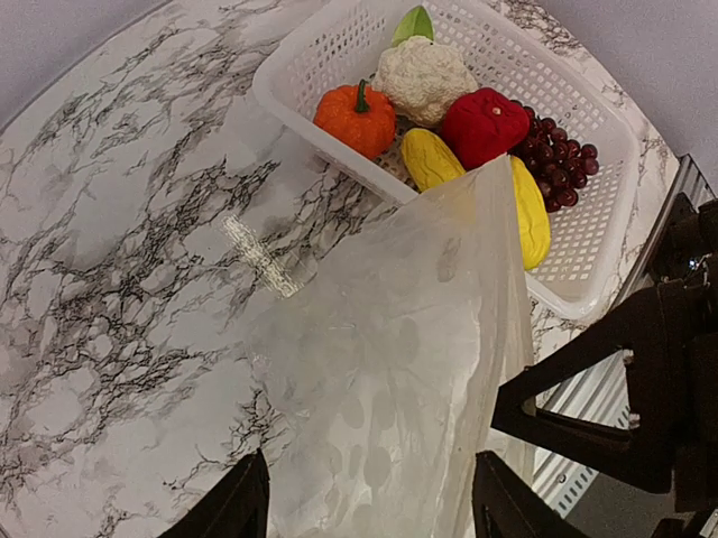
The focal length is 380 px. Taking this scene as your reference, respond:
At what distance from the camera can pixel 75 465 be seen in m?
0.275

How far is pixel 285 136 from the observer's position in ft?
1.222

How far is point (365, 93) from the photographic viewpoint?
0.332 meters

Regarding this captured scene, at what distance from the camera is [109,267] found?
318mm

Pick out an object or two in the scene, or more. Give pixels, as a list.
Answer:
- bag (381, 371)

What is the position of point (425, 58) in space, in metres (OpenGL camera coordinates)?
(0.059, 0.214, -0.328)

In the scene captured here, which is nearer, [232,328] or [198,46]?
[232,328]

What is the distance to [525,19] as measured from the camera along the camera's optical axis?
0.488 m

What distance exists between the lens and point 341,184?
37.3cm

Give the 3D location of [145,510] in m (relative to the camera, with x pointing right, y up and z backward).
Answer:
(-0.218, -0.231, -0.282)

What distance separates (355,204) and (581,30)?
0.553 meters

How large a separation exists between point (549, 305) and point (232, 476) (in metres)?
0.268

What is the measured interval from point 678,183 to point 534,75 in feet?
1.229

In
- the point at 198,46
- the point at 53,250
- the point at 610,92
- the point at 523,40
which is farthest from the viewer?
the point at 610,92

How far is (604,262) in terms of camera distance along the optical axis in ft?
0.963

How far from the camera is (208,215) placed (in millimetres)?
345

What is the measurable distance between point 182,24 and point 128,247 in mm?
305

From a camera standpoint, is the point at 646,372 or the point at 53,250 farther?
the point at 53,250
